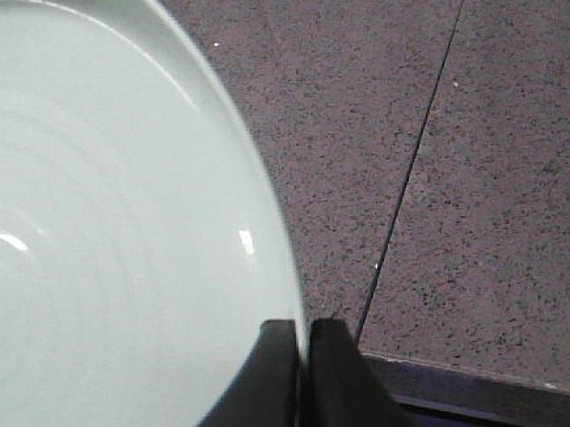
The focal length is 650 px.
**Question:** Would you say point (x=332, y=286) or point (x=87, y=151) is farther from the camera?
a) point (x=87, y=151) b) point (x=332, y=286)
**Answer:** b

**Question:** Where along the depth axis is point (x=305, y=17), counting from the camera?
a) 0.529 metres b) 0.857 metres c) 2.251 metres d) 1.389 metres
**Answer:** a

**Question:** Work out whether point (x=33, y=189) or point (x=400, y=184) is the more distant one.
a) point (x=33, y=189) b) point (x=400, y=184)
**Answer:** b

